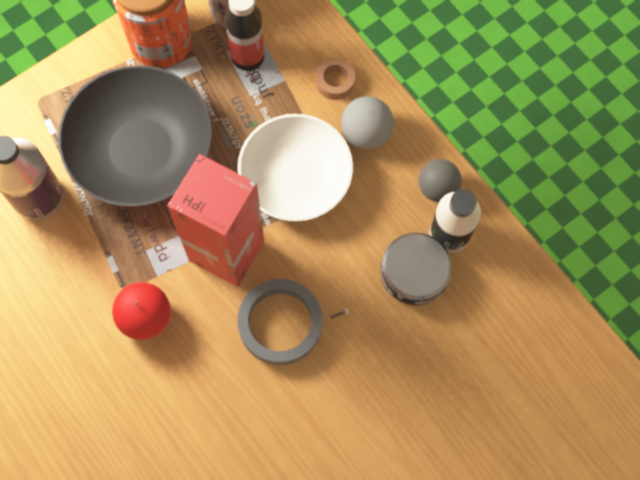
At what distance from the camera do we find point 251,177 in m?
1.266

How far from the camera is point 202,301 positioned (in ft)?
4.042

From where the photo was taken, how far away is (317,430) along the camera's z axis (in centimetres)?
118.6

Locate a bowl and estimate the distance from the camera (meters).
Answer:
(297, 166), 1.283 meters

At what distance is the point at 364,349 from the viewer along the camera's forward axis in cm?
121.6

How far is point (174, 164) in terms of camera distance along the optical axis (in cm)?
128.1

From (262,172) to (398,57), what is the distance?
108.2 centimetres

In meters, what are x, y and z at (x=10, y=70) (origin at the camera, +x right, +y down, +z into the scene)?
(-0.693, -0.380, 2.256)

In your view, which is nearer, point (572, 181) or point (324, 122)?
point (324, 122)

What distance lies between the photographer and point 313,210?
125.4 cm

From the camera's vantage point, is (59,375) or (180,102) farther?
(180,102)

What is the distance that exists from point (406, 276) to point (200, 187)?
291 millimetres

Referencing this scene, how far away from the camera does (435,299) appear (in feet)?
4.038

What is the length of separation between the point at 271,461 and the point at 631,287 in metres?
1.193

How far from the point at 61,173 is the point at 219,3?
0.973ft

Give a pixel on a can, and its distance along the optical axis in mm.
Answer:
(416, 268), 1212 mm

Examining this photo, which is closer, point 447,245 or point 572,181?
point 447,245

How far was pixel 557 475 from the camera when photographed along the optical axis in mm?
1173

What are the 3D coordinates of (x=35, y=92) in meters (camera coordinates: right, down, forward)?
(-0.371, -0.193, 1.316)
